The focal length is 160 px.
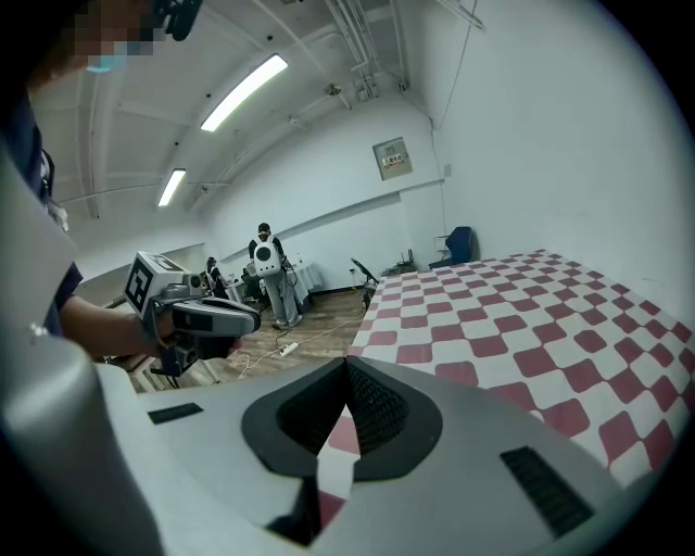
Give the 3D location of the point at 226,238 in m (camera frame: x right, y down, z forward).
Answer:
(-3.129, -0.986, 3.600)

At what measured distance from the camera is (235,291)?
3.701 meters

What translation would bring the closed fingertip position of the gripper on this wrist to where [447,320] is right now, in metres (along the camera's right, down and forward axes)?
(0.304, 0.079, 0.331)

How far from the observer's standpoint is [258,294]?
3336mm

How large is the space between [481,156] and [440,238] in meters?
1.359

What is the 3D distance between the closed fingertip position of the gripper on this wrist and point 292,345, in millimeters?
1951

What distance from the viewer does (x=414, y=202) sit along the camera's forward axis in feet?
7.198

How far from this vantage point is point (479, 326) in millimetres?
365

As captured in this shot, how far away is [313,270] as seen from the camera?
2.718 meters

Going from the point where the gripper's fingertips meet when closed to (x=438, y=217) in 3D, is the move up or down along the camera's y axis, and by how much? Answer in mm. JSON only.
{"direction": "up", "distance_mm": 914}

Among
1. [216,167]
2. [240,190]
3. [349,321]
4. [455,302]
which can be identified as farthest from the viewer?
[240,190]

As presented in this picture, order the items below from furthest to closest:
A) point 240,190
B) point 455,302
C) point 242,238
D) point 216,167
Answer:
1. point 242,238
2. point 240,190
3. point 216,167
4. point 455,302

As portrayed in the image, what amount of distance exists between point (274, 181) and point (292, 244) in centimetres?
127.8

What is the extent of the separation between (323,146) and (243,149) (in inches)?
58.47

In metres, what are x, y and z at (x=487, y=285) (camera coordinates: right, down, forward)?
(0.541, 0.033, 0.529)

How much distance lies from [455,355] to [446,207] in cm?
233.7

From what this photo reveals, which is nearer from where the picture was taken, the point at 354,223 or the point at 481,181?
the point at 481,181

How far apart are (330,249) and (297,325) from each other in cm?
141.1

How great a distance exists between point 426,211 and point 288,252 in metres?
2.610

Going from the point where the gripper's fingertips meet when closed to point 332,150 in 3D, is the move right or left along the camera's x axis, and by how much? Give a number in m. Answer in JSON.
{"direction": "left", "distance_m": 0.239}

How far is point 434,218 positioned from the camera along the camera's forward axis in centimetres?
217.0

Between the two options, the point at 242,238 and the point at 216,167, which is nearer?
the point at 216,167

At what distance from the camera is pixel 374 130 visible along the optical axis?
1.962m

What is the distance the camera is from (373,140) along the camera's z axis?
2026 millimetres

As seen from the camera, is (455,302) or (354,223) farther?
(354,223)

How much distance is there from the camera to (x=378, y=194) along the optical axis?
7.537 feet

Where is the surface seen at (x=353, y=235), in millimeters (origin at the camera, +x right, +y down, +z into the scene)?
(87, -692, 2677)
